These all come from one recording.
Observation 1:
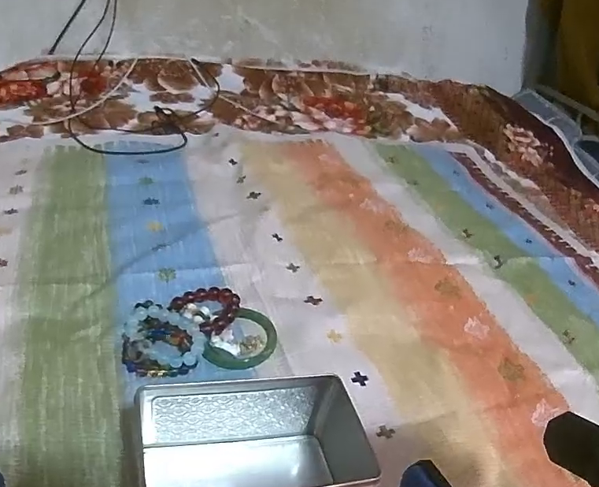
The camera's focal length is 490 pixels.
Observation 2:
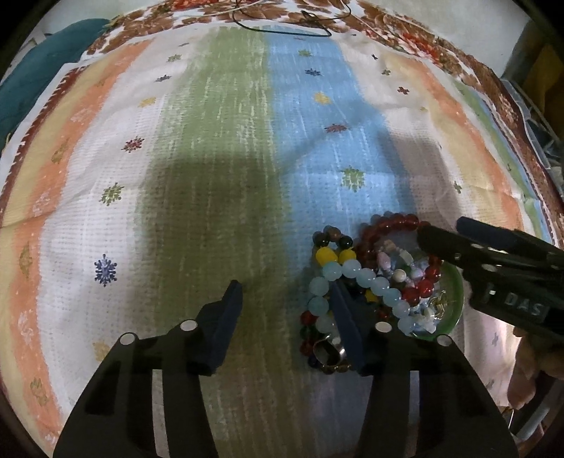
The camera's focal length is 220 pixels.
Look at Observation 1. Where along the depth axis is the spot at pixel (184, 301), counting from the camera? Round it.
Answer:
18 inches
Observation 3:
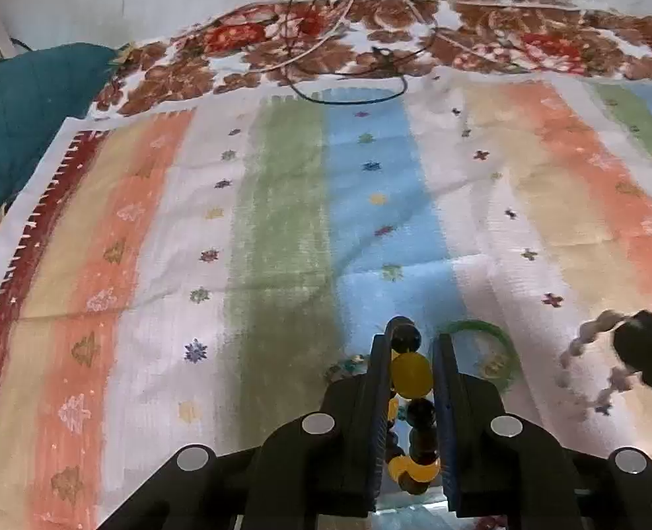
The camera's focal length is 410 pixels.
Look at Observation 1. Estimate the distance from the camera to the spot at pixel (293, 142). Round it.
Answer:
35 inches
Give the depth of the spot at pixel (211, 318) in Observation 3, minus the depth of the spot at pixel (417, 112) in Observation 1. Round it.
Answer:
-30 inches
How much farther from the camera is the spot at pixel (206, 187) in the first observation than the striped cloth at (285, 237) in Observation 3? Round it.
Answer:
10 inches
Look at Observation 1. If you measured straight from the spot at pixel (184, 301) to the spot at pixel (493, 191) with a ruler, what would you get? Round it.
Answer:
28 inches
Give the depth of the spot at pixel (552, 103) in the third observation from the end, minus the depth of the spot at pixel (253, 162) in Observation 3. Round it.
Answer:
30 inches
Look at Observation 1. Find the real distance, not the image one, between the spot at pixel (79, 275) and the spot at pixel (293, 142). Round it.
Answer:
21 inches
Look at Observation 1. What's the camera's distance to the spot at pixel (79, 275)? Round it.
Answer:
18 inches
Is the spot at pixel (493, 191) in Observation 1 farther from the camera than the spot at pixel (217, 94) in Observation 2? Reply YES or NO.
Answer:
YES
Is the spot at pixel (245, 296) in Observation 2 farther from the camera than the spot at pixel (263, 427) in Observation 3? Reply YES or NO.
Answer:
NO
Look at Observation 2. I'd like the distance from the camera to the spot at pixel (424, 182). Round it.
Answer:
7 inches
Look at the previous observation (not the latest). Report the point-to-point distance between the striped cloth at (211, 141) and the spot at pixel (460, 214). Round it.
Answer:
10 inches
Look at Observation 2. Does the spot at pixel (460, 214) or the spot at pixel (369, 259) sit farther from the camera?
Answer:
the spot at pixel (460, 214)
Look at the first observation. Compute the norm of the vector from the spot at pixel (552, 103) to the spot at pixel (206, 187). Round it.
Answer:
45 inches
